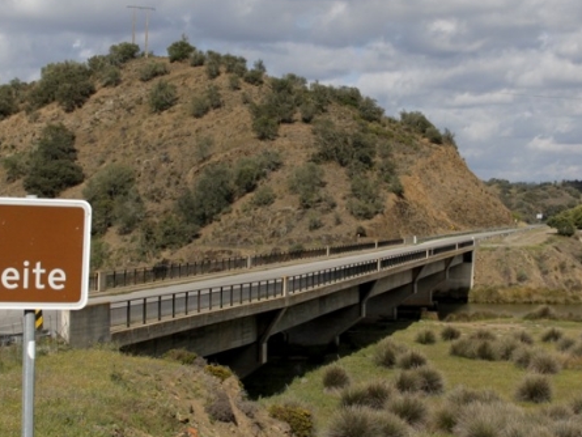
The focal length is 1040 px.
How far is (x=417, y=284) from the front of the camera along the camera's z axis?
204ft

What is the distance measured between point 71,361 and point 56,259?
11.9 metres

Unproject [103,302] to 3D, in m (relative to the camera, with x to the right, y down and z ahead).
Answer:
(-3.71, 1.68, 20.61)

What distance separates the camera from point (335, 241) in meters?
76.6

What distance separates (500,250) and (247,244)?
19.2 m

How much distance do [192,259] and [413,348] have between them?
101 ft

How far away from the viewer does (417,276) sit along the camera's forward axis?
58357 millimetres

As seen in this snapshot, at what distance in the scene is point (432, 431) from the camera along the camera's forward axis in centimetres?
2423

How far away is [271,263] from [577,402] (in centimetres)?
3016

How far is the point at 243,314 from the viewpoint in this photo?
28289mm

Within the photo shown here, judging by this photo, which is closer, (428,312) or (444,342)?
(444,342)

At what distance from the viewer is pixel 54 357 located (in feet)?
58.0

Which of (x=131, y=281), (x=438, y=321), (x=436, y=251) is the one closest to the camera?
(x=131, y=281)

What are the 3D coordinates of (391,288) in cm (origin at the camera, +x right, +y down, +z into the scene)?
(502, 349, 5172)

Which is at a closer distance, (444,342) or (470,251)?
(444,342)

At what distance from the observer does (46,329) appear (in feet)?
66.6

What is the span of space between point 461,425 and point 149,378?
949cm

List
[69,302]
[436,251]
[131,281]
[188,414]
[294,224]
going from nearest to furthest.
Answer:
[69,302] < [188,414] < [131,281] < [436,251] < [294,224]

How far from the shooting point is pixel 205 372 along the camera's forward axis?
21.0 meters

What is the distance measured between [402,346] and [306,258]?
21491 millimetres

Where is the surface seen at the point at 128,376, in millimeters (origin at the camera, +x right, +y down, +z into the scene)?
(-2538, 2468, 16253)

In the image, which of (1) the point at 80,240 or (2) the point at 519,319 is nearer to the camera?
(1) the point at 80,240

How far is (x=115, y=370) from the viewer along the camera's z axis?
1640 cm
